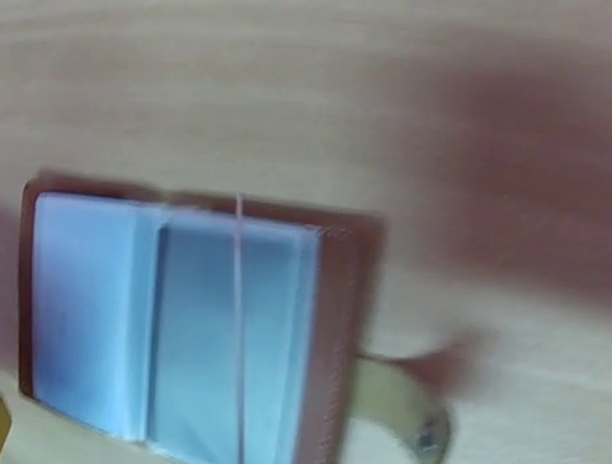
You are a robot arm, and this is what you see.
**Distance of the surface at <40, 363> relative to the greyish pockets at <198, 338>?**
Roughly 0.092 metres.

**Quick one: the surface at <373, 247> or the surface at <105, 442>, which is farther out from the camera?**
The surface at <105, 442>.

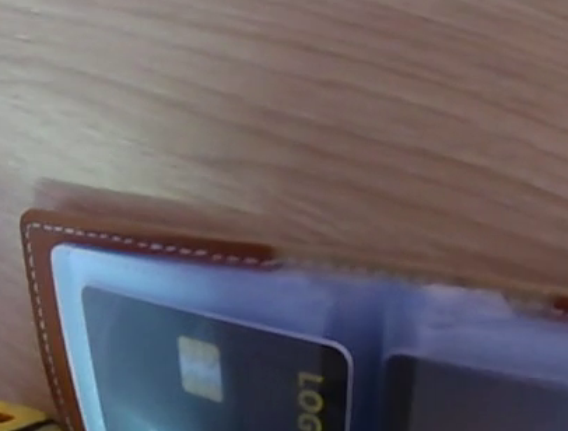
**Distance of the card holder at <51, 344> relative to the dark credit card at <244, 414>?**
Roughly 0.055 metres.

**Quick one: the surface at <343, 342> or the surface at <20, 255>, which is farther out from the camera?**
The surface at <20, 255>.

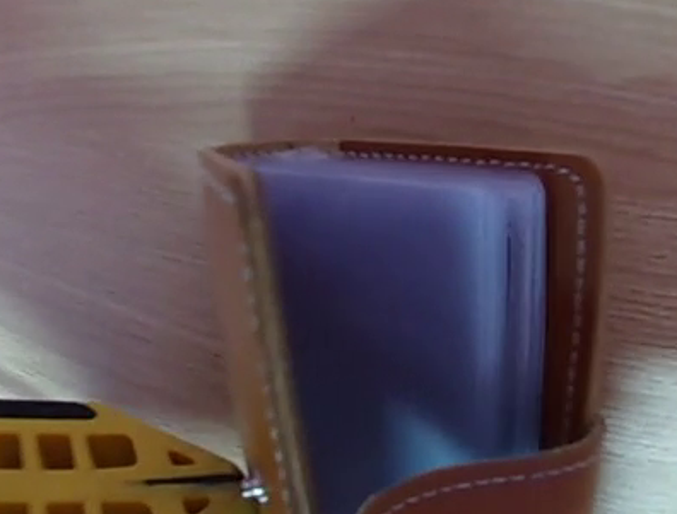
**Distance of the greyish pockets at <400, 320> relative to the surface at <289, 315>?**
Roughly 0.021 metres.

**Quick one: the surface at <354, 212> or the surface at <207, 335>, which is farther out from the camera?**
The surface at <207, 335>.

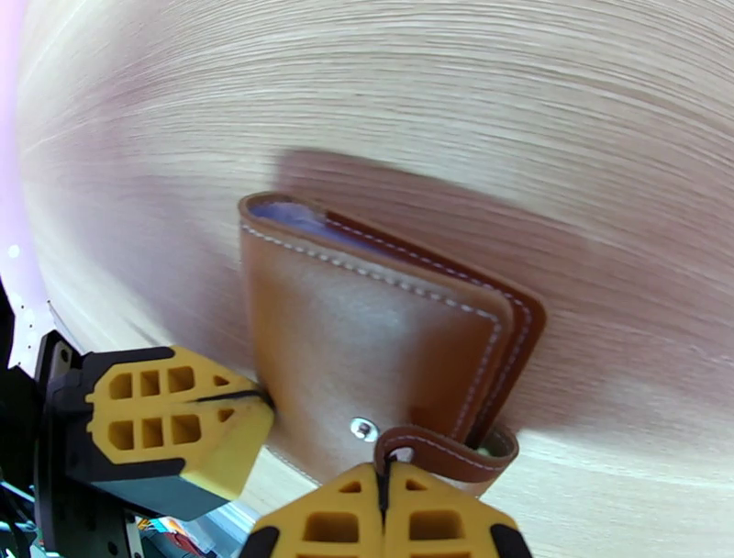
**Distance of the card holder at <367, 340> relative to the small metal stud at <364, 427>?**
Roughly 0.030 metres.

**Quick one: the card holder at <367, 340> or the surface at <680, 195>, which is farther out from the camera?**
The card holder at <367, 340>.

